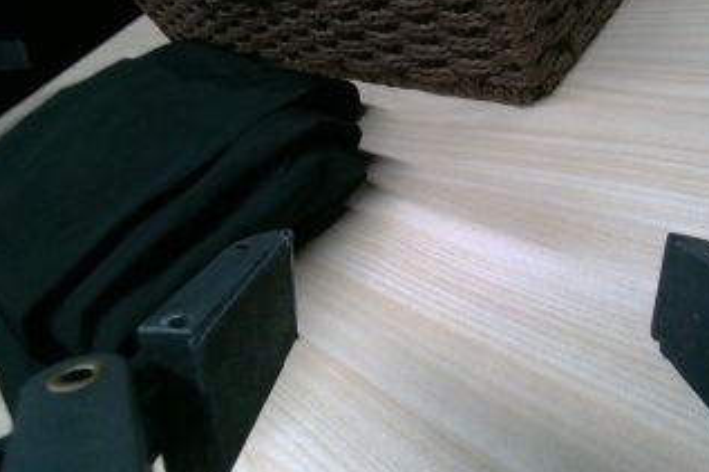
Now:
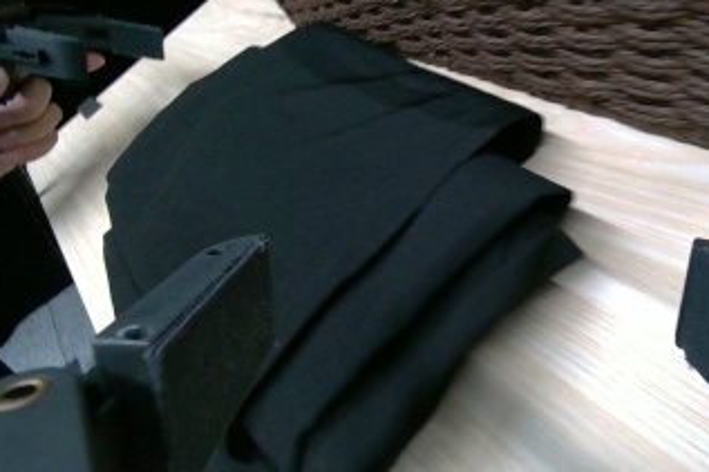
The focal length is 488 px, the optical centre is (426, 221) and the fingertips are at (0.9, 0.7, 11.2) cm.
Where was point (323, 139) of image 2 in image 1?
[167, 116]
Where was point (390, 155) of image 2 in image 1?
[219, 118]
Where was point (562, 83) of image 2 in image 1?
[376, 62]
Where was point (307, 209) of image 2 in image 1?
[141, 166]
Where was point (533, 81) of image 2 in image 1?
[357, 65]
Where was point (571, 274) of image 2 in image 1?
[368, 201]
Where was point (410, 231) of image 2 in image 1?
[217, 164]
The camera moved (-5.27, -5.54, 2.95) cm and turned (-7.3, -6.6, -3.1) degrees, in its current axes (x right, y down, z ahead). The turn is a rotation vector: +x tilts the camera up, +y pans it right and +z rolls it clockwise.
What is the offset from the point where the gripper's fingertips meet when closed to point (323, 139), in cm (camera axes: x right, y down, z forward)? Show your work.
Same point in image 1: (167, 116)
Lens distortion: small
Without the rotation = (167, 116) rotated by (7.3, 6.6, 3.1) degrees = (235, 44)
Disparity in y = 44 - 139 = -95 px
Pixels from centre = 44 - 221 = -177 px
Depth = (focal length * move down - pixels from centre * move ahead) / disparity = (488 * (-5.54) - (-177) * 2.95) / (-95) = (-2703.52 - (-522.15)) / (-95) = -2181.37 / (-95) = 23.0 cm
Right of the camera = (x - centre x) * depth / focal length = (323 - 426) * 23.0 / 488 = -4.9 cm
Down from the camera = (y - centre y) * depth / focal length = (139 - 221) * 23.0 / 488 = -3.9 cm
Offset = (right, down, depth) - fingertips = (-4.9, -3.9, 23.0) - (0.9, 0.7, 11.2) = (-5.8, -4.6, 11.8) cm
Between the fingers? no
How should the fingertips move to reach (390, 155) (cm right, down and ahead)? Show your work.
Same point in image 1: (219, 118)
Lens distortion: small
Without the rotation = (219, 118) rotated by (7.3, 6.6, 3.1) degrees = (284, 47)
Disparity in y = 47 - 155 = -108 px
Pixels from centre = 47 - 221 = -174 px
Depth = (focal length * move down - pixels from centre * move ahead) / disparity = (488 * (-5.54) - (-174) * 2.95) / (-108) = (-2703.52 - (-513.3)) / (-108) = -2190.22 / (-108) = 20.3 cm
Right of the camera = (x - centre x) * depth / focal length = (390 - 426) * 20.3 / 488 = -1.5 cm
Down from the camera = (y - centre y) * depth / focal length = (155 - 221) * 20.3 / 488 = -2.7 cm
Offset = (right, down, depth) - fingertips = (-1.5, -2.7, 20.3) - (0.9, 0.7, 11.2) = (-2.4, -3.4, 9.1) cm
Between the fingers? no
